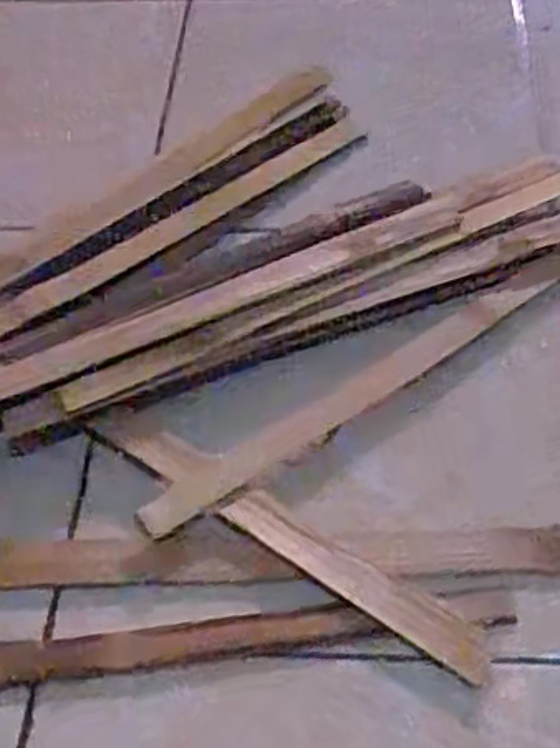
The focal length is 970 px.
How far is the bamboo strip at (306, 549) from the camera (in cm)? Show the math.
Edge pixels: (108, 416), (491, 668)
Actual span ≈ 25.5 cm
Span in pixels = √((491 − 108)² + (668 − 416)²) = 458 px
Depth = focal length × actual span ÷ span in pixels = 970 × 25.5 ÷ 458 = 54.0 cm
